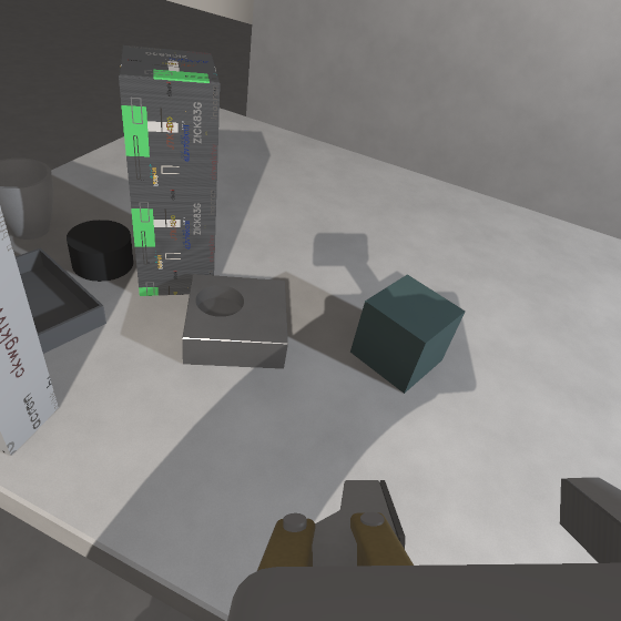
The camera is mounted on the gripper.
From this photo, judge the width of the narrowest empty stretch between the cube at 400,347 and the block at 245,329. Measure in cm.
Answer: 5 centimetres.
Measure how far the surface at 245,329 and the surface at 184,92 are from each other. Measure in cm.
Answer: 16 centimetres.
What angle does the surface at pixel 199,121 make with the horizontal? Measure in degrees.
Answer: 90°.
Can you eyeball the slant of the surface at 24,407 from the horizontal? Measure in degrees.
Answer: 90°.
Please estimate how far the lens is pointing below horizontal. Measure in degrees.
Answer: 41°.
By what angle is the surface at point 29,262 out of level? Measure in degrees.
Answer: 90°.
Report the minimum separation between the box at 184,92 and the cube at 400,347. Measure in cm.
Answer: 12 centimetres.
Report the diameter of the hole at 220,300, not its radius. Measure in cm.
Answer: 4 centimetres.
